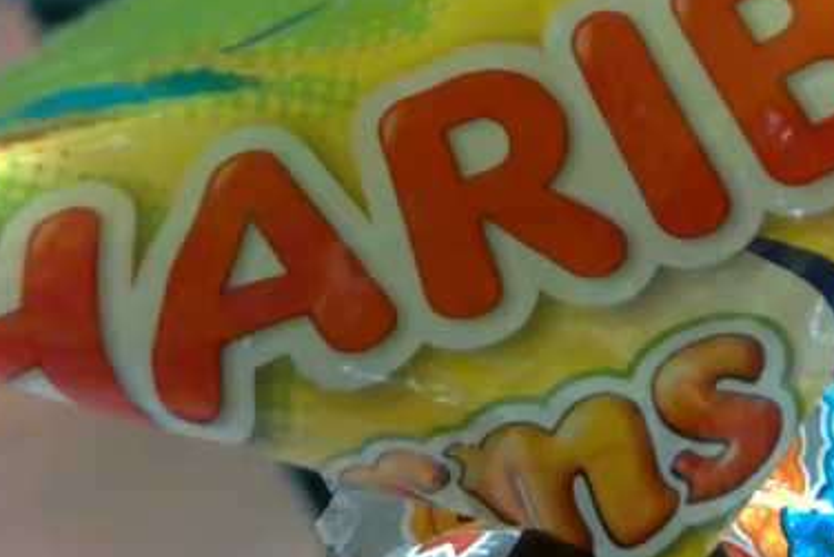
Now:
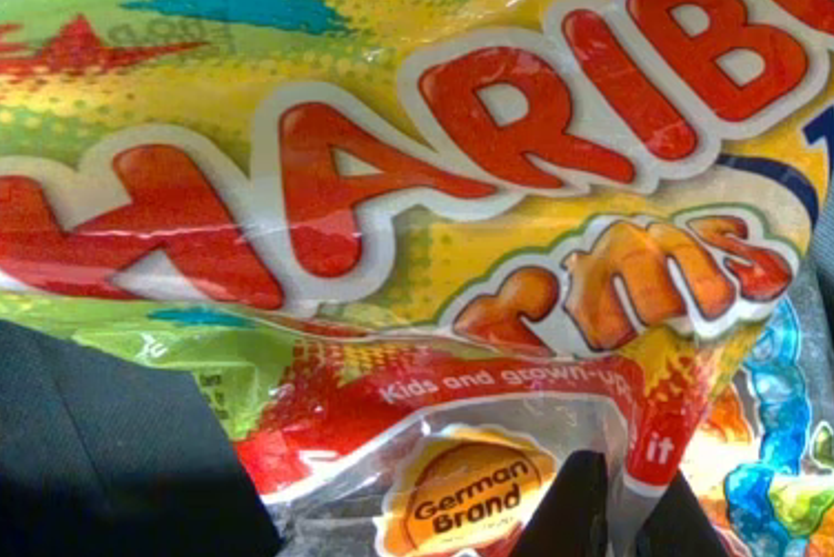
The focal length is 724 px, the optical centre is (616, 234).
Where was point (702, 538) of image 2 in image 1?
on the gripper
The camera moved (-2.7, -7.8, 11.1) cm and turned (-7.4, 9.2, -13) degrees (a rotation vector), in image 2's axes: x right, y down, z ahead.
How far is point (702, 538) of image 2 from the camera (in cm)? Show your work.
Same point in image 1: it moves with the camera, so can't triangulate
Depth by eye ≈ 6.9 cm
